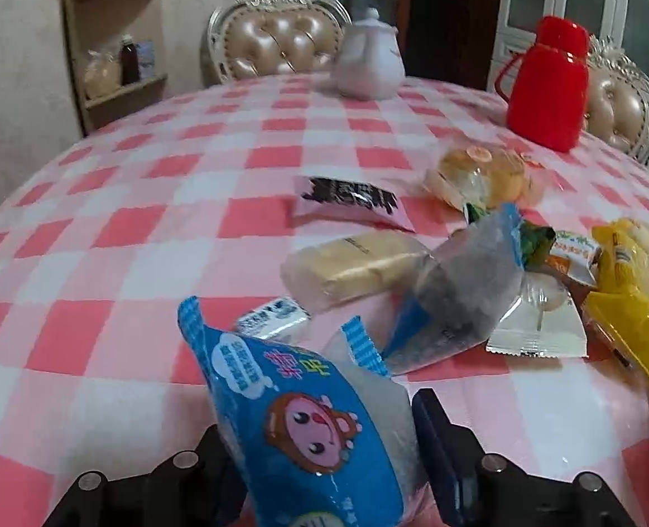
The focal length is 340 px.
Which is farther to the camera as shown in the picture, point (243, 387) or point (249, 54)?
point (249, 54)

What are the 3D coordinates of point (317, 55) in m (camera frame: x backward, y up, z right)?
(-1.168, 0.817, -0.034)

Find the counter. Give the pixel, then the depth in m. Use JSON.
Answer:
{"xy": [121, 233], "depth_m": 0.254}

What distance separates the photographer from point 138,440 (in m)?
0.127

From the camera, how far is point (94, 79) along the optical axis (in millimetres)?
711

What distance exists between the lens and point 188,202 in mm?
288

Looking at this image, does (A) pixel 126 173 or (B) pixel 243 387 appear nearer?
(B) pixel 243 387

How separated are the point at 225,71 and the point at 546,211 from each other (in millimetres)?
1198

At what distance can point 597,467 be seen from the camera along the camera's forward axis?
4.28 inches

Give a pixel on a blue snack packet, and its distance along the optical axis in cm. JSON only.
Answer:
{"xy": [311, 451], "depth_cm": 6.9}

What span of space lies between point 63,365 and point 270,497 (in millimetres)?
172

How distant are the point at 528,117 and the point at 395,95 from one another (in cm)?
25.6

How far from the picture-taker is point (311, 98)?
58.3 centimetres

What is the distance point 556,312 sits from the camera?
0.151 metres

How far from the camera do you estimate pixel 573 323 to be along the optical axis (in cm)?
14.8

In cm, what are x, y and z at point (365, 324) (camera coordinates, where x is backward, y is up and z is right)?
(-18.4, -3.3, 2.2)

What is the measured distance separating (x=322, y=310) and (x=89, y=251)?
203 mm

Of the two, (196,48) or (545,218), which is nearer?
(545,218)

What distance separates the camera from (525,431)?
0.429 ft
